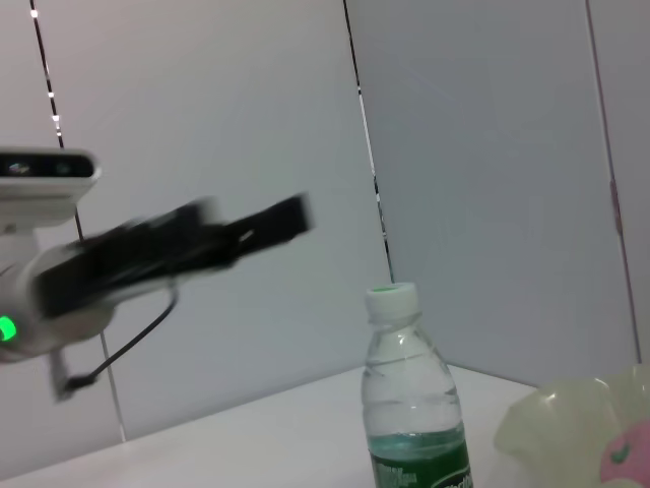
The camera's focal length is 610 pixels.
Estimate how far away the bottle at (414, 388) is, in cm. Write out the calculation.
Actual size ≈ 5.5 cm
Opposite edges: (362, 397), (453, 382)
Size in pixels = √((453 − 362)² + (397 − 382)²) = 92 px
Distance = focal length × actual size / size in pixels = 610 × 5.5 / 92 = 36.5 cm
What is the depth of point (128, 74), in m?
0.76
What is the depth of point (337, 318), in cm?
88.0
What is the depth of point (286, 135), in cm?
84.4
